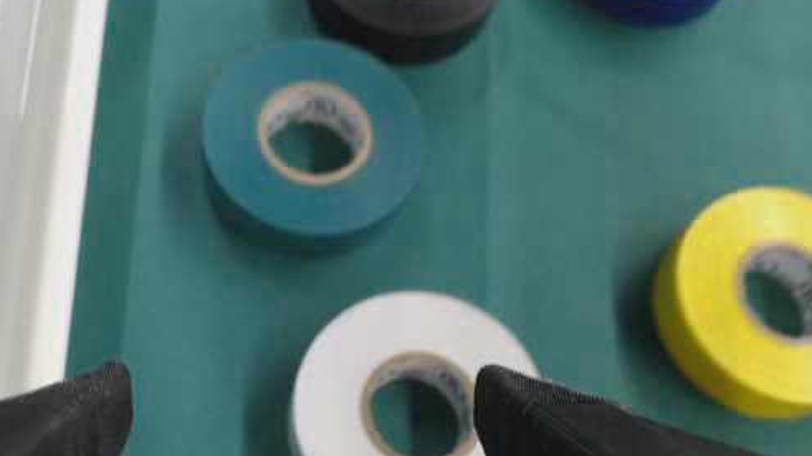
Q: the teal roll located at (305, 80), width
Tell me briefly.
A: I'd say 0.071m.
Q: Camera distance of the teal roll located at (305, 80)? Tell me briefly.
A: I'd say 0.346m.
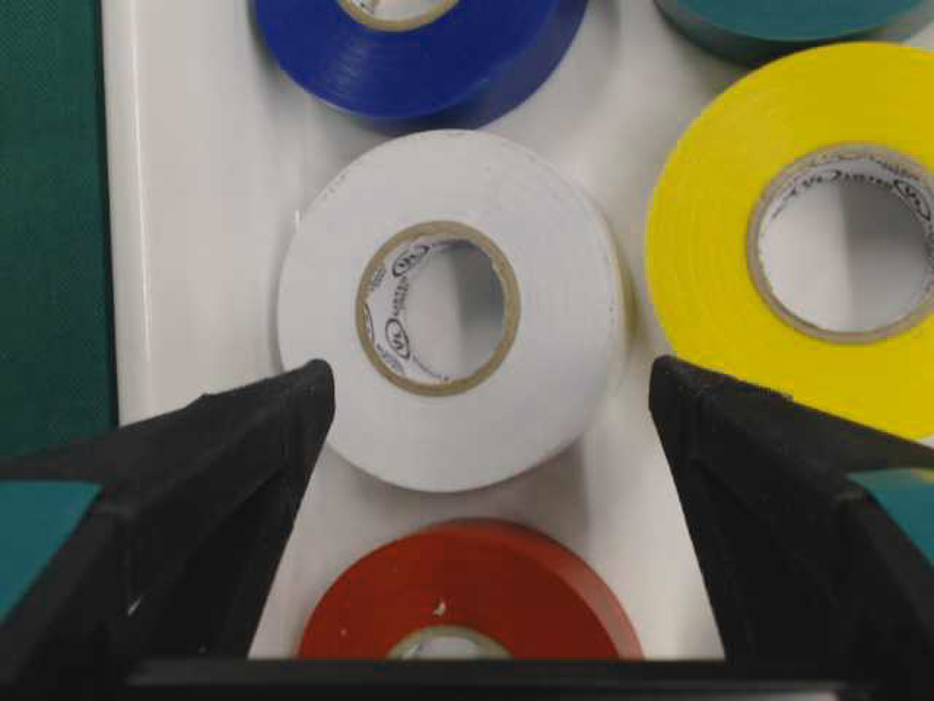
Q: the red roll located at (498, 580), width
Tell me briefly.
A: I'd say 0.022m.
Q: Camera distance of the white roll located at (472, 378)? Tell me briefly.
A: I'd say 0.185m.
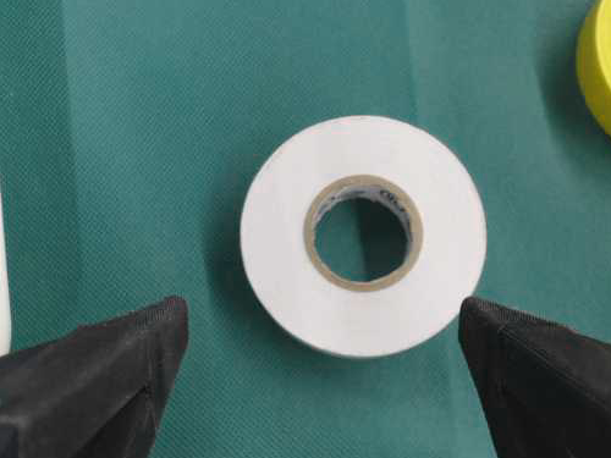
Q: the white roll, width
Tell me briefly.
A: I'd say 0.075m.
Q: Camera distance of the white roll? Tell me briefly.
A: I'd say 0.242m.
